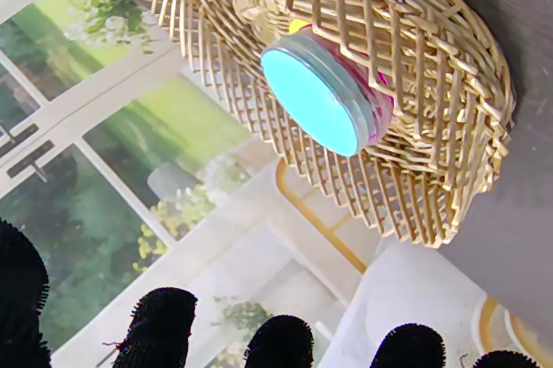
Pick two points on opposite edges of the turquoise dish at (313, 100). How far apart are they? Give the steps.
Actual span ≈ 8.7 cm
Opposite edges: (274, 40), (375, 142)
Apparent span = √((375 − 274)² + (142 − 40)²) = 144 px
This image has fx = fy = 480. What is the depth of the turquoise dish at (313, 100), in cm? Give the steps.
Depth = focal length × actual span / apparent span = 480 × 8.7 / 144 = 29.0 cm
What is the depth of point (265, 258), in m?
0.571
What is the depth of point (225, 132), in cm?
64.2
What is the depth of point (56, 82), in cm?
72.4
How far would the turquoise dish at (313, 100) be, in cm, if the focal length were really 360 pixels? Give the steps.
Depth = focal length × actual span / apparent span = 360 × 8.7 / 144 = 21.7 cm
